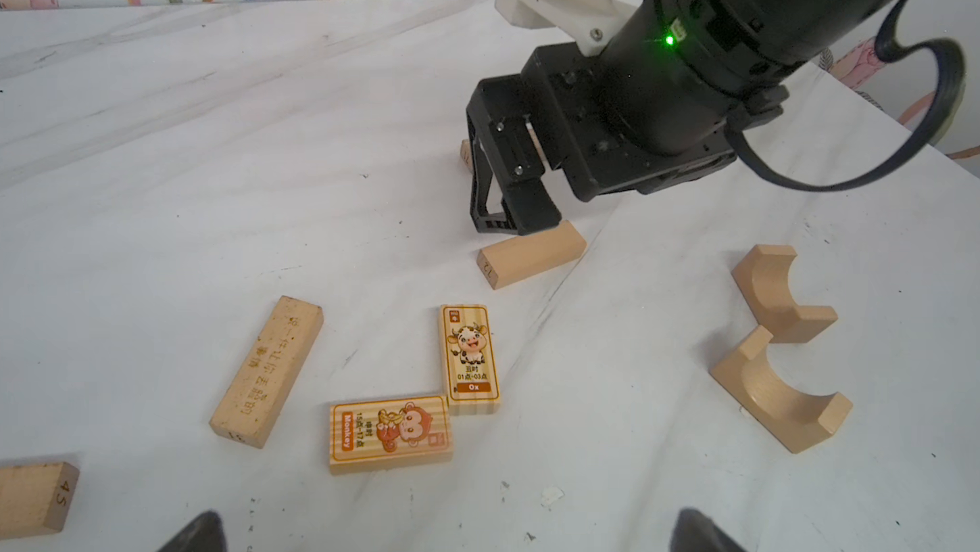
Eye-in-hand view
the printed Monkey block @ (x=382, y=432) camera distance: 23cm
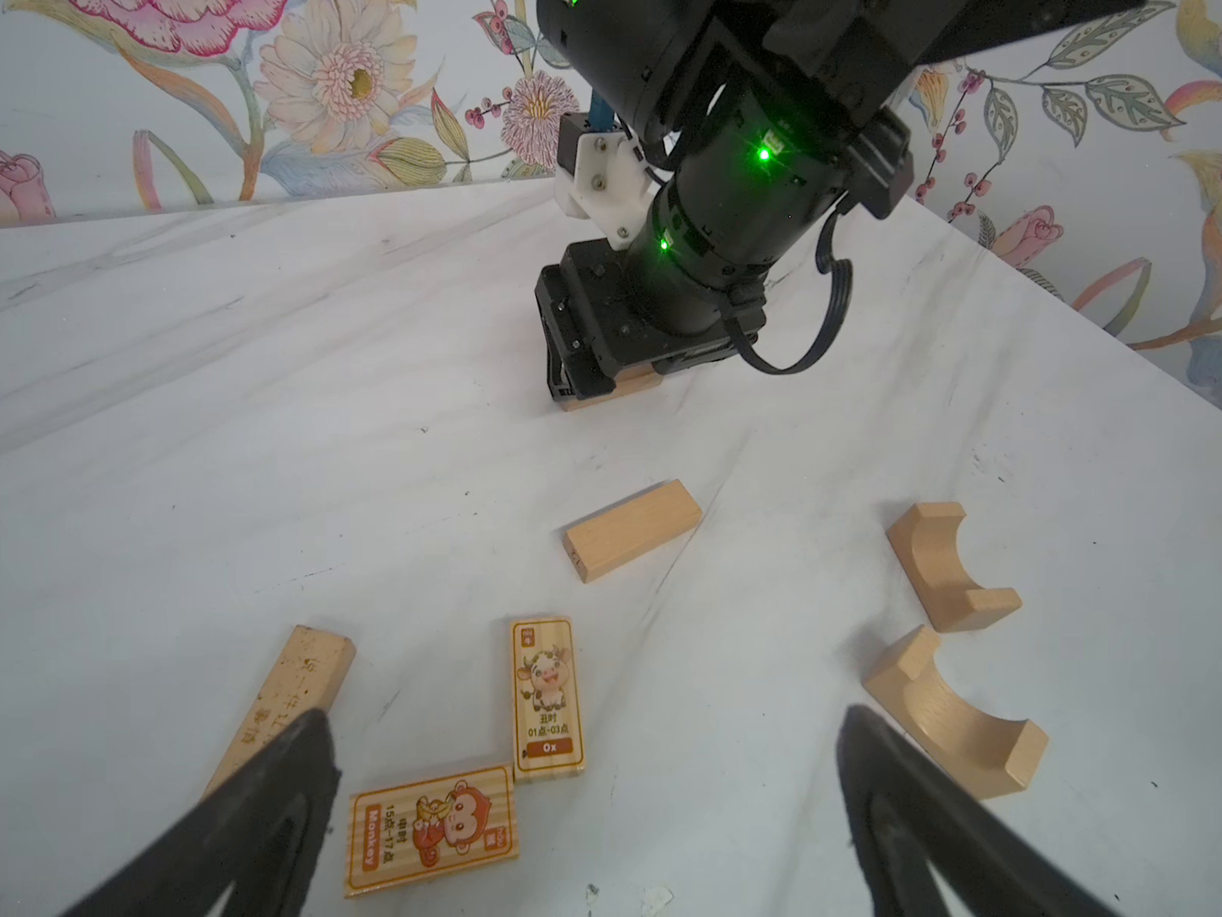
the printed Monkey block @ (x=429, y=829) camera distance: 19cm
